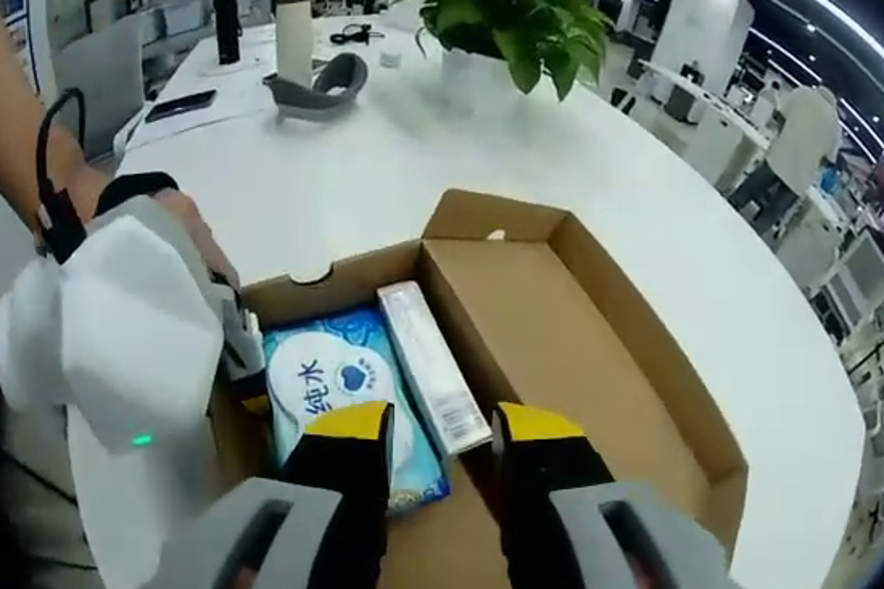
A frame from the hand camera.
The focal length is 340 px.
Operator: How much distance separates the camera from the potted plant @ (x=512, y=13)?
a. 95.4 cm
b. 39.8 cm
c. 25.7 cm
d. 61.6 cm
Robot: b.
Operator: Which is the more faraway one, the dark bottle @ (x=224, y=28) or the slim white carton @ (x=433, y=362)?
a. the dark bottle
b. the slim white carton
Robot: a.
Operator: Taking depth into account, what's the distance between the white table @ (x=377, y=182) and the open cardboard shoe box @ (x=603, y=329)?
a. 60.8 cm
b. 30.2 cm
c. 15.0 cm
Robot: b.
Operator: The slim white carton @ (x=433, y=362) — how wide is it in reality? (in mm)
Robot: 31 mm
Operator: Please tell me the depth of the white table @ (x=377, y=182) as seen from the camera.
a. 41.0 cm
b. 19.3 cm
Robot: a.
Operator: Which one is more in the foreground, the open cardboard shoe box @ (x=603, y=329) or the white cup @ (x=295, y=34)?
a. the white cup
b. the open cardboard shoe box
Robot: b.
